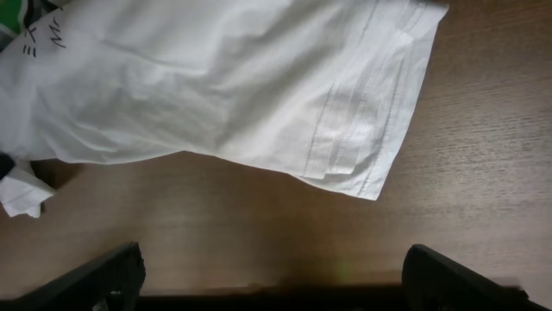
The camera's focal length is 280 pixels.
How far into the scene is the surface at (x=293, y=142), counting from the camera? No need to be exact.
0.28 m
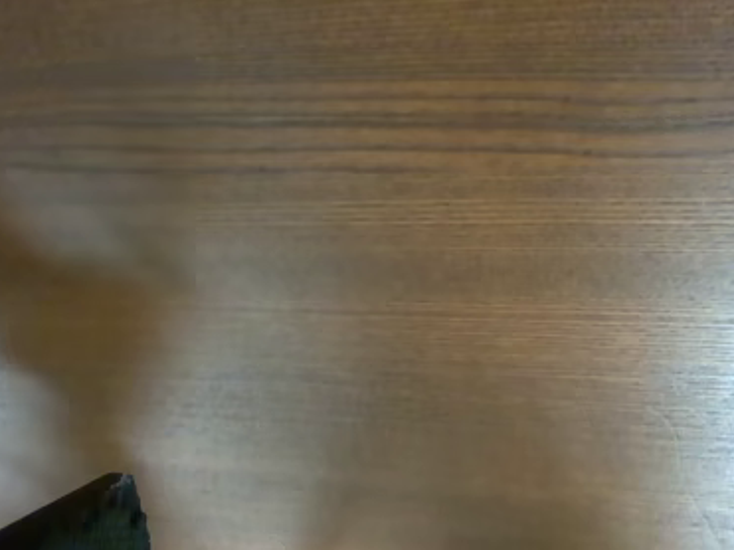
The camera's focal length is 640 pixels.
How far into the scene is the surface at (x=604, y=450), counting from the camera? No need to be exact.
0.30 m
